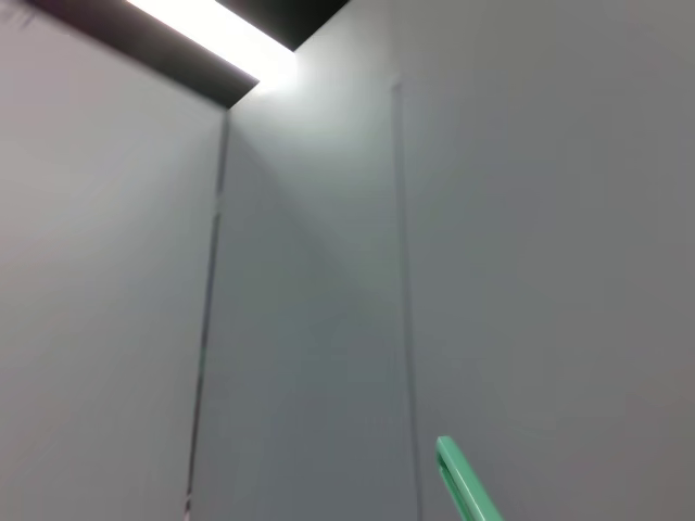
(1) What depth would a depth sensor at the camera report for the point at <579, 223> in cm?
Solution: 55.6
(2) From this vantage point, how far off is the bright ceiling light strip at <206, 39> in cm?
Solution: 108.4
(3) Depth reading at the point at <98, 163> in cm?
Solution: 99.0
(4) How far does the bright ceiling light strip at <206, 39> sit from the point at <475, 221> in cm?
Solution: 65.3
(5) Find the distance between the point at <421, 375> and the camera. Give it in cm.
Solution: 64.3
(6) Given the point at <328, 122> and the point at <475, 221>, return the one farther from the camera.
Solution: point at <328, 122>
(7) The point at <457, 45>: less than 200 cm from camera?
Solution: yes
(8) Checking: how far is the point at <130, 488> from my camera right now in cm?
Solution: 84.6
